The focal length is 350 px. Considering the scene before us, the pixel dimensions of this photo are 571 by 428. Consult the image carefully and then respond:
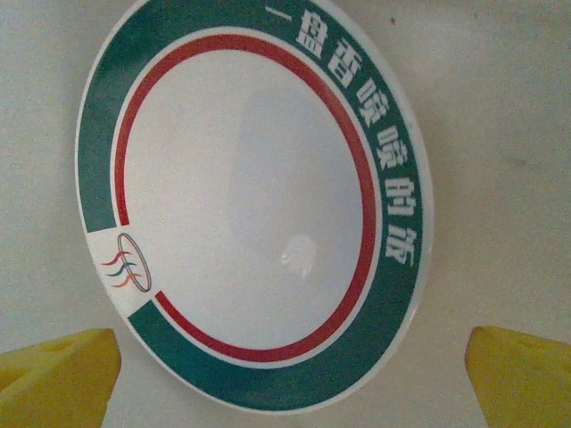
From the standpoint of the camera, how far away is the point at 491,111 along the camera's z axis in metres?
0.12

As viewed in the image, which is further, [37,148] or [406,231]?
[37,148]

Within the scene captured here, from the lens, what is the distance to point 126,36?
5.96 inches

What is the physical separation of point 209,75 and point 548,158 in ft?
0.42

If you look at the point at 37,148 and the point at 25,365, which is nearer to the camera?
the point at 25,365

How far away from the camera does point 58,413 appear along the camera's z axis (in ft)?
0.23

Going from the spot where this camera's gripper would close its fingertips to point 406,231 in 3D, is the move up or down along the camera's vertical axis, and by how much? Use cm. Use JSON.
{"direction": "up", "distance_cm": 3.0}

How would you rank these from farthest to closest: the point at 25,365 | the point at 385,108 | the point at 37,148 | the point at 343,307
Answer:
the point at 37,148, the point at 343,307, the point at 385,108, the point at 25,365

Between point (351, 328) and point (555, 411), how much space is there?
0.07 meters

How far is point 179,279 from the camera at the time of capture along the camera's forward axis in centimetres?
18.2

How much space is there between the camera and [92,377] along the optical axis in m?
0.08

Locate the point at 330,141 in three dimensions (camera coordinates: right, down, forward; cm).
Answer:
(1.6, -2.8, 12.9)

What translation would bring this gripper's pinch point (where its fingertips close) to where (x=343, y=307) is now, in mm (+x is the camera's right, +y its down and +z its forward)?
(21, 0, 42)

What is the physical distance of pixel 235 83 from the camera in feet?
0.47

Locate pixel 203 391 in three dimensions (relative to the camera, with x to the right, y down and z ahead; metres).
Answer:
(-0.041, 0.086, 0.170)

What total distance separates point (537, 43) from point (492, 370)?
0.10m

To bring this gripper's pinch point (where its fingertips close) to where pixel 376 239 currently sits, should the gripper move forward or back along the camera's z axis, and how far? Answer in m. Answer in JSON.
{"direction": "forward", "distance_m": 0.029}

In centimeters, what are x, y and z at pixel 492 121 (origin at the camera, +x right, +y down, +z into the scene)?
(6.9, -3.2, 11.6)

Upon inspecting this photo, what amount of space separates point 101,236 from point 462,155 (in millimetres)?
181

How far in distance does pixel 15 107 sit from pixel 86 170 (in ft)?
0.19

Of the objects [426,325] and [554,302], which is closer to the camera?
[554,302]

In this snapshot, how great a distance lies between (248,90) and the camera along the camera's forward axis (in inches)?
5.64

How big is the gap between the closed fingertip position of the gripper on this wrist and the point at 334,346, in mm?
50

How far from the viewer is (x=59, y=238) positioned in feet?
0.68

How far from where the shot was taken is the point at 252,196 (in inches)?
6.12

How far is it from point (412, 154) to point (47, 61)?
0.636ft

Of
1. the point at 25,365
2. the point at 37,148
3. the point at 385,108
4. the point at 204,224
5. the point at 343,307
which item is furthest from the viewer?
the point at 37,148
